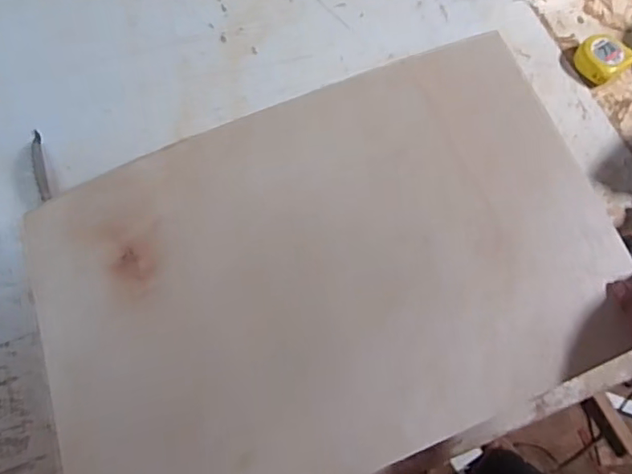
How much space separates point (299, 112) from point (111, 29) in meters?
0.42

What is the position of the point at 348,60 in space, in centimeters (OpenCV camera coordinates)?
(5.0, -27.5, 80.8)

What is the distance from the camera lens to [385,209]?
0.56 m

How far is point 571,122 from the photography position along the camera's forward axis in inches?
31.04

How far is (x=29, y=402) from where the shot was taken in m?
0.64

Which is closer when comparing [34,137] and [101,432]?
[101,432]

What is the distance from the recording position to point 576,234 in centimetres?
56.9

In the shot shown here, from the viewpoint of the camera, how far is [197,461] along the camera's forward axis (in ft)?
1.67

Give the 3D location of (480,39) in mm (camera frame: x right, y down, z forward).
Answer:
(194, -234, 614)

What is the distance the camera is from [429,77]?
60.1cm

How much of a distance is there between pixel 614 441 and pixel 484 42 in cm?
117.3

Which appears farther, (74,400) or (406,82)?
(406,82)

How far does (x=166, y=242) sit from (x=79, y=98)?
0.35 metres

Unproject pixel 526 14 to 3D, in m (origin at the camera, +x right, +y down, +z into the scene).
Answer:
(0.347, -0.369, 0.852)

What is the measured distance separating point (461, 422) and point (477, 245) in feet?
0.55

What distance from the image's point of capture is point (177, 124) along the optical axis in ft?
2.51

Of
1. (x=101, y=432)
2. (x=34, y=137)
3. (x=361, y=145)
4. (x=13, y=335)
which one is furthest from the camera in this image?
(x=34, y=137)

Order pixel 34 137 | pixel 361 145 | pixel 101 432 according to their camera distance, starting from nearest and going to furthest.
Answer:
pixel 101 432 → pixel 361 145 → pixel 34 137

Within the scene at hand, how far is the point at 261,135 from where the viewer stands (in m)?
0.58

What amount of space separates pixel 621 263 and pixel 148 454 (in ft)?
1.64

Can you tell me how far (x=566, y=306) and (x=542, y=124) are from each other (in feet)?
0.65

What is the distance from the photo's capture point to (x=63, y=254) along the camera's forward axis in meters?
0.56
